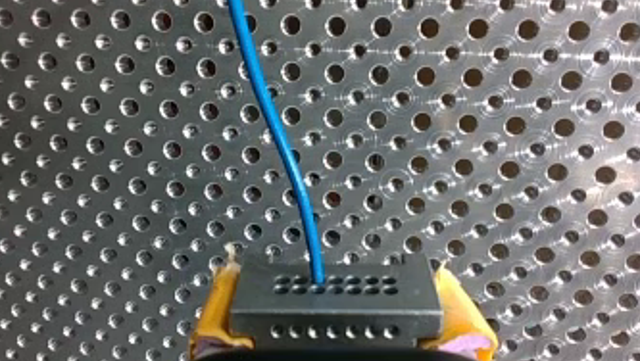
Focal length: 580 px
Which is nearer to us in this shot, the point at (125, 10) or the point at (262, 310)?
The point at (262, 310)
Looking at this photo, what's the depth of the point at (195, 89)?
27.6 centimetres
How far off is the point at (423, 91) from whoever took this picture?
25.8 centimetres
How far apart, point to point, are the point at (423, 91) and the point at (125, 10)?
14.1 centimetres
